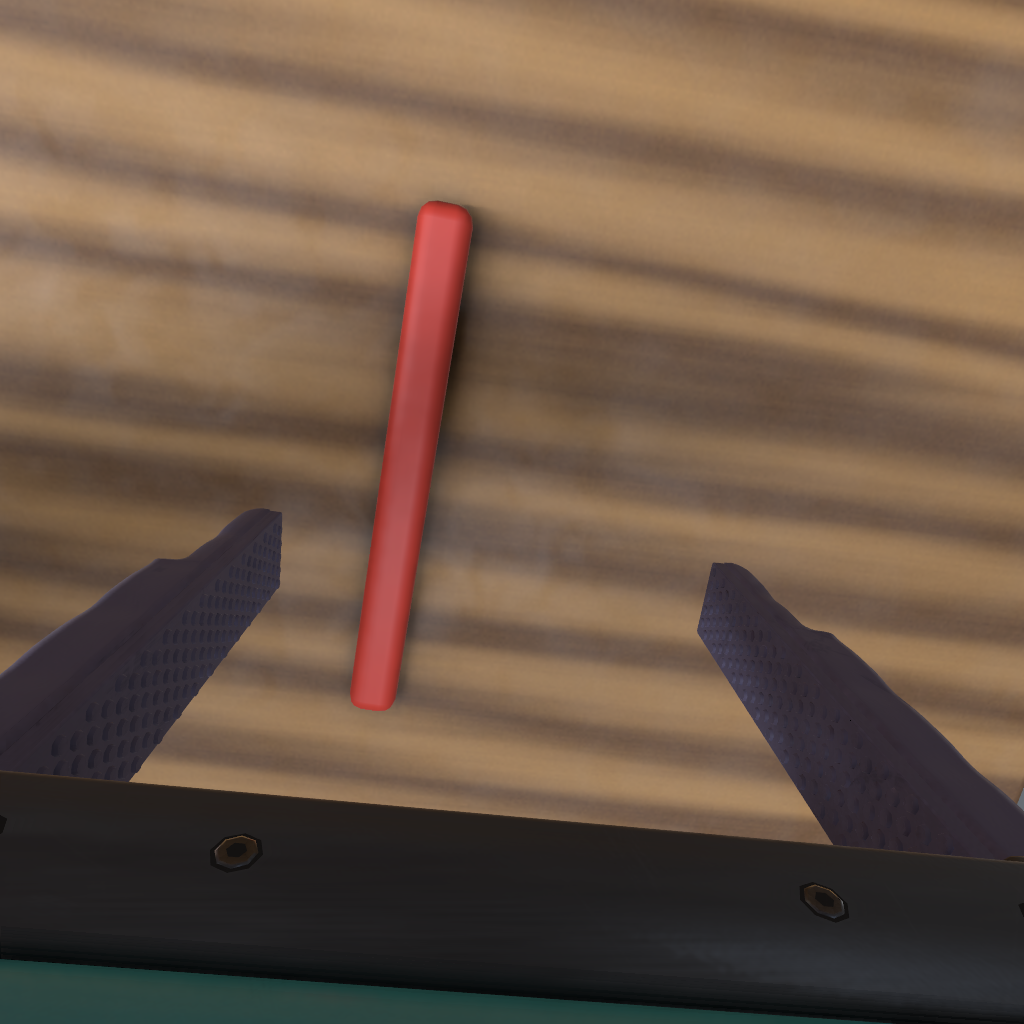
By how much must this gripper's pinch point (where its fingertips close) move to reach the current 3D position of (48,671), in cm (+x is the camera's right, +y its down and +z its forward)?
(-6.9, 0.6, -10.0)

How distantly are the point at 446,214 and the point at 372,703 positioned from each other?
0.246 metres

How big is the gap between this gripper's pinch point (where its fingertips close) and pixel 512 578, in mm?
160

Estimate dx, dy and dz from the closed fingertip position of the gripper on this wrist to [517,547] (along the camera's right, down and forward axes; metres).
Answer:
(0.007, 0.000, 0.154)

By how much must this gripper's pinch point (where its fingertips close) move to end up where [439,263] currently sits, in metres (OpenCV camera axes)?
(-0.028, -0.129, 0.096)

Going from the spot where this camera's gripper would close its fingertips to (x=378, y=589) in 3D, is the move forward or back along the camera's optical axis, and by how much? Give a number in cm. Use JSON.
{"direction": "forward", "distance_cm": 13.9}

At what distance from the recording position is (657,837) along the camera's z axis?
2.95 inches

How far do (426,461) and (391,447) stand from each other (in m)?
0.018

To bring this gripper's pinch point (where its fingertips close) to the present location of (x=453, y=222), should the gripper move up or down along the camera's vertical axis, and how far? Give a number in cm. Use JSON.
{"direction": "up", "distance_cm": 14.5}

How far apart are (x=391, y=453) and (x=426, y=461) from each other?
0.017 metres

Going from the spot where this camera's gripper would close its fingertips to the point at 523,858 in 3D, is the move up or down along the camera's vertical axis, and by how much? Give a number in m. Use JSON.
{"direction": "down", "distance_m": 0.016}

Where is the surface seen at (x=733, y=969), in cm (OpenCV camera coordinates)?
(2.0, 4.0, 6.0)

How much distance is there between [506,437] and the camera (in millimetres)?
344

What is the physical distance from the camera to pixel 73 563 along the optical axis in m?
0.357

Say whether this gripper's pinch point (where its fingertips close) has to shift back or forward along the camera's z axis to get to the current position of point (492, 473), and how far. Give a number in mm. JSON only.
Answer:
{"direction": "forward", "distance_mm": 142}

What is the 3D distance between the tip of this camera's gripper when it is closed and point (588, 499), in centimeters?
15.6

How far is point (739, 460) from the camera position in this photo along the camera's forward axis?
35.1cm

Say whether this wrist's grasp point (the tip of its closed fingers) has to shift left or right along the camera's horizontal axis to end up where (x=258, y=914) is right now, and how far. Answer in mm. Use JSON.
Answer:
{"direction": "left", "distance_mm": 17}

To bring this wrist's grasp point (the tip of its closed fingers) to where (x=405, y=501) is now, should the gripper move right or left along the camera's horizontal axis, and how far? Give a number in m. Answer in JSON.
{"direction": "left", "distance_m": 0.048}

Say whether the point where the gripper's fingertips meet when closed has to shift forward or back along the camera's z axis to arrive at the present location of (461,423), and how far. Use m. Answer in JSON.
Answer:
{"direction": "forward", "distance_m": 0.134}
